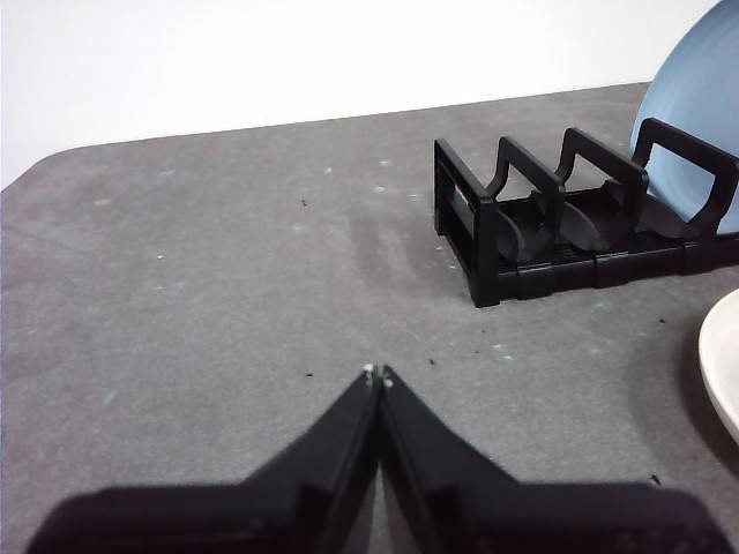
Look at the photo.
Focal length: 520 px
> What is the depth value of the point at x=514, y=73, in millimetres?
767
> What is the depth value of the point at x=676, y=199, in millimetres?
423
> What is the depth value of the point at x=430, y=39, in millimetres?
725
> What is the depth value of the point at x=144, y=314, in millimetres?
367
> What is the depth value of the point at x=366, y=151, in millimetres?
620
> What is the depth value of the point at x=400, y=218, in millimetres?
469
